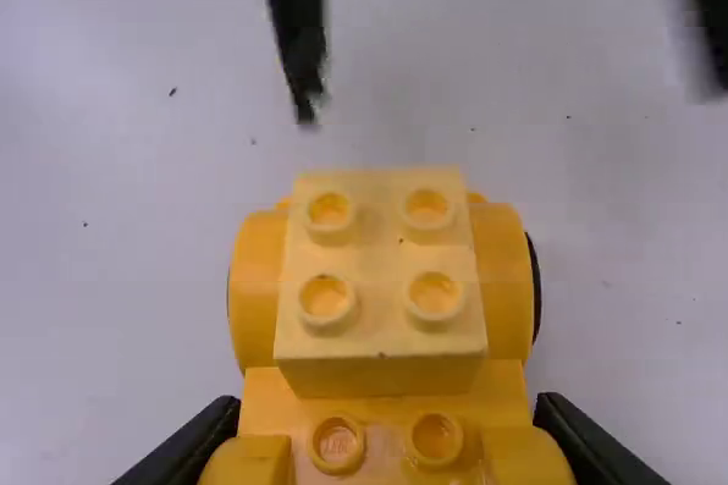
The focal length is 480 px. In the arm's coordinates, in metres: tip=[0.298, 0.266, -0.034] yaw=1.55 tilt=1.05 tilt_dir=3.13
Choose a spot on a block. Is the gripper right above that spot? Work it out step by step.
Block: pixel (381, 308)
Spot straight below the gripper: (395, 423)
Error right in the picture ≈ -0.002 m
Error up in the picture ≈ 0.010 m
Picture right, in the arm's axes = (cos(yaw), sin(yaw)) = (cos(1.55), sin(1.55)) = (0.021, 1.000)
Picture up, in the arm's axes = (-sin(yaw), cos(yaw)) = (-1.000, 0.021)
Move = error right · picture right + error up · picture up = -0.002 · (0.021, 1.000) + 0.010 · (-1.000, 0.021) = (-0.010, -0.002) m
New position = tip + move = (0.298, 0.266) + (-0.010, -0.002) = (0.288, 0.264) m
Length of the move = √((-0.010)² + (-0.002)²) = 0.010 m
Lined up (within 0.02 m)? 0.010 < 0.02, so yes
